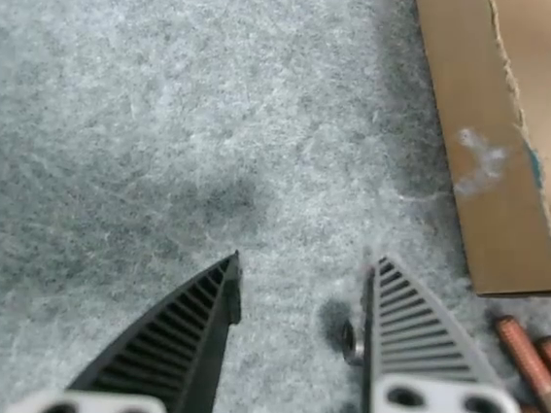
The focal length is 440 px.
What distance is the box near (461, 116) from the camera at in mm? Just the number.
173

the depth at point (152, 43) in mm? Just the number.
183

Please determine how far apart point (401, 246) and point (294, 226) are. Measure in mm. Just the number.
44

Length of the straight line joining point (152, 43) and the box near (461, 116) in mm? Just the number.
129

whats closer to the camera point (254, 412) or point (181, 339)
point (181, 339)

